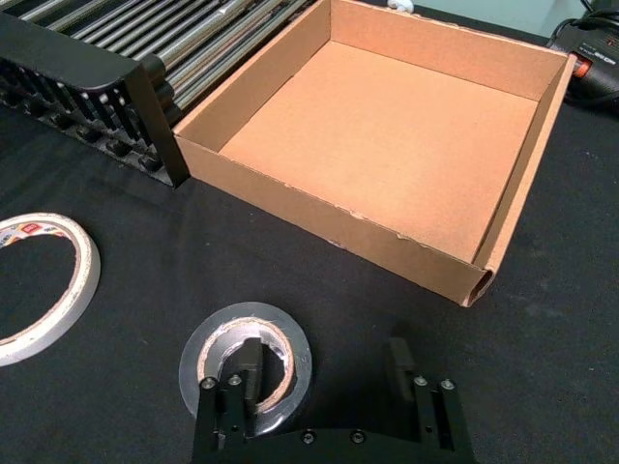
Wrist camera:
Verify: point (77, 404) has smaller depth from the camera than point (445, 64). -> yes
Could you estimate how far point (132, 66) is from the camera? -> 0.194 m
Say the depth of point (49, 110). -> 0.298 m
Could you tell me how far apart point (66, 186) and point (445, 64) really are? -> 0.311 m
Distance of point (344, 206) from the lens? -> 0.248 m
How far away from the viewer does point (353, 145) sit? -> 0.279 m
